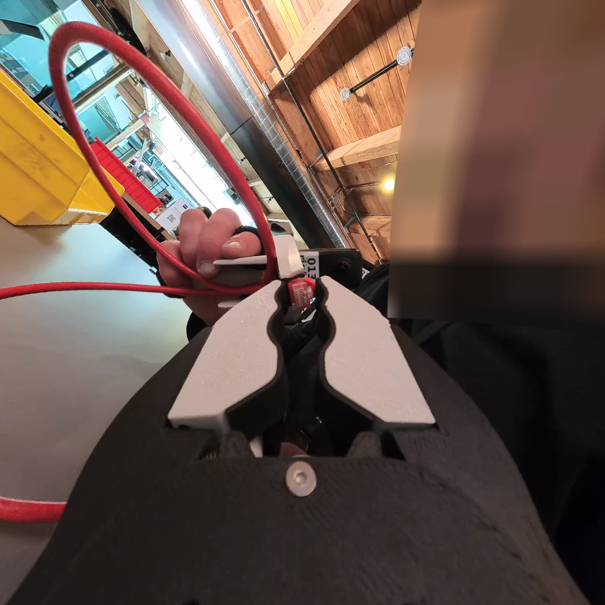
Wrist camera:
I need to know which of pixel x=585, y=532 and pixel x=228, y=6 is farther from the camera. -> pixel x=228, y=6
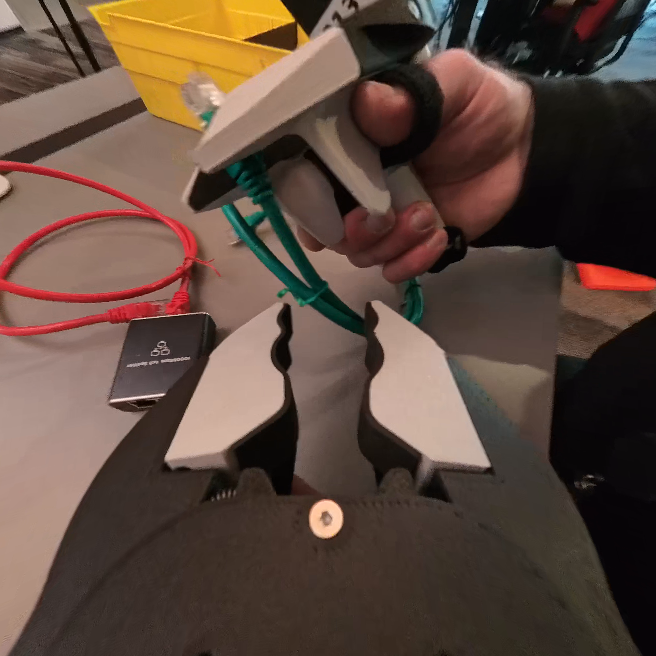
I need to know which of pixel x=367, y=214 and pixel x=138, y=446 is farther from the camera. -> pixel x=367, y=214
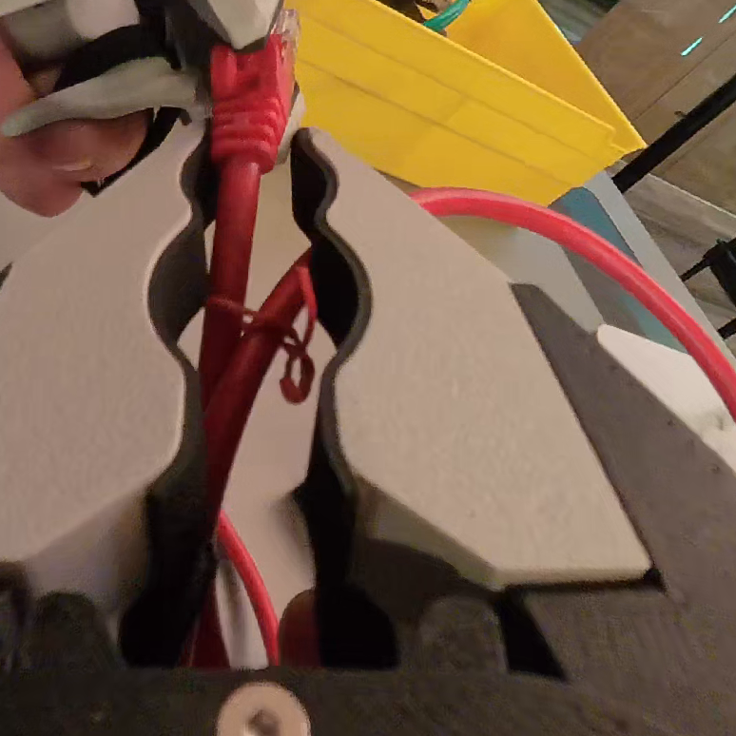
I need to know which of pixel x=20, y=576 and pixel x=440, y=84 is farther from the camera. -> pixel x=440, y=84
